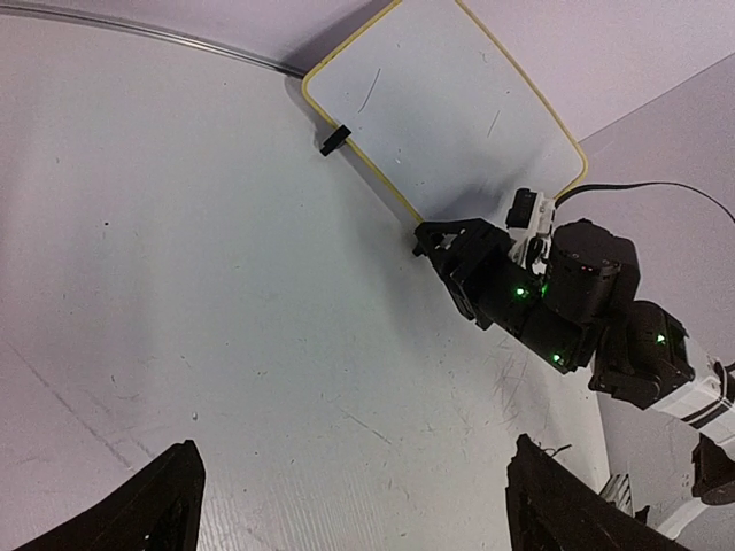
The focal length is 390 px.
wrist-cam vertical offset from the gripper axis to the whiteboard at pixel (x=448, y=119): Up by 2.4 inches.
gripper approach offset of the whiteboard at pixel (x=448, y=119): 14.8 inches.
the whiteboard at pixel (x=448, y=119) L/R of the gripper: Right.
